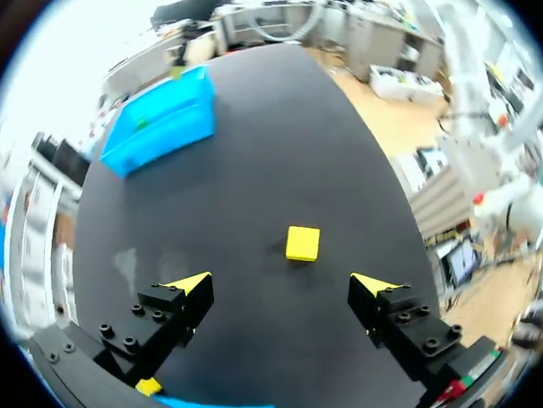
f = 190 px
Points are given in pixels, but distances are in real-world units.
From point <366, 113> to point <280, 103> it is 1.401 metres.
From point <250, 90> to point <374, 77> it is 1.720 metres.
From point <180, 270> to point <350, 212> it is 0.228 metres.
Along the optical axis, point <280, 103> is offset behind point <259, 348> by 0.145 metres.
